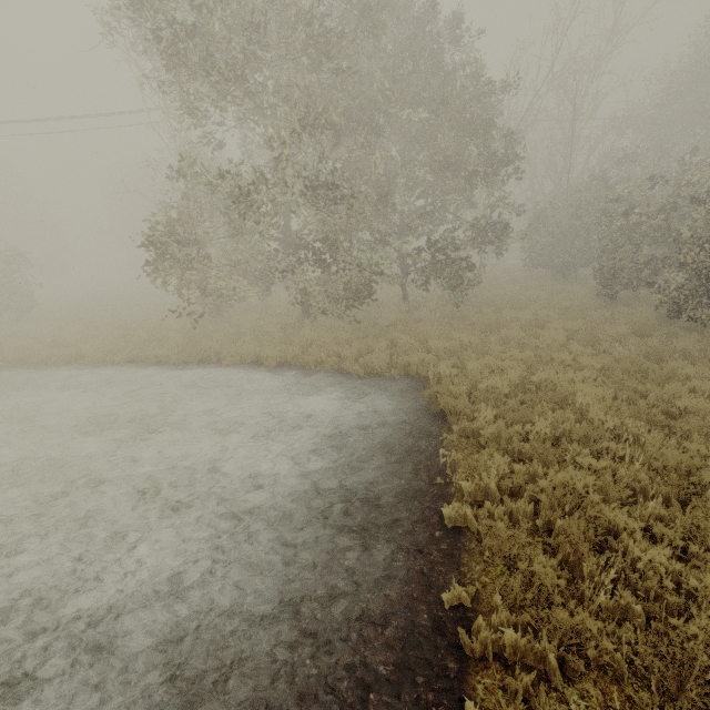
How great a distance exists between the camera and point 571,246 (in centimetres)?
2128

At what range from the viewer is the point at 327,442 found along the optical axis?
7.32 metres

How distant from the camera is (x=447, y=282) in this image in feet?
45.3

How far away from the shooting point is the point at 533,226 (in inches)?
894

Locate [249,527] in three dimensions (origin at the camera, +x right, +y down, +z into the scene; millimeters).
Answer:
(-1575, 2564, 5277)

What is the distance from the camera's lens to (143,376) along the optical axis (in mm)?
12141

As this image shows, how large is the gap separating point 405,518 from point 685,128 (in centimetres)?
2923

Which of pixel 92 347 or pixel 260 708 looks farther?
pixel 92 347

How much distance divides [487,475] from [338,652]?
3.09m

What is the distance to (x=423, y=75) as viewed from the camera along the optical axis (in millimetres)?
11570

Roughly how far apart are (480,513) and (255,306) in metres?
17.7

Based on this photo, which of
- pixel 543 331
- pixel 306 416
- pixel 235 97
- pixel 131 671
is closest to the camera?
pixel 131 671

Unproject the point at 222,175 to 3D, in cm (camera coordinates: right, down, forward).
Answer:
(-329, -445, 881)

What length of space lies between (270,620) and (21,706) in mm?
2344

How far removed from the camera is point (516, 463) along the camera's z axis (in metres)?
6.09

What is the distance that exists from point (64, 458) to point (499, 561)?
8884mm

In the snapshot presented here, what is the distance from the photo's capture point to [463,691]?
313 cm

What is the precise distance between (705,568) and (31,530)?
9.15 metres

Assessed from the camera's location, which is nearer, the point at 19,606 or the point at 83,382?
the point at 19,606

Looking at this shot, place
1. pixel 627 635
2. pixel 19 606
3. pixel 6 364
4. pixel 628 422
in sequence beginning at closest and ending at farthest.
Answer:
1. pixel 627 635
2. pixel 19 606
3. pixel 628 422
4. pixel 6 364

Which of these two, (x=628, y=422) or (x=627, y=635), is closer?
(x=627, y=635)

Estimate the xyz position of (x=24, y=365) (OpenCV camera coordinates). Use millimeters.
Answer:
(-13030, 416, 14016)

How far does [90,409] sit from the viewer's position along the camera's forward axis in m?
10.2
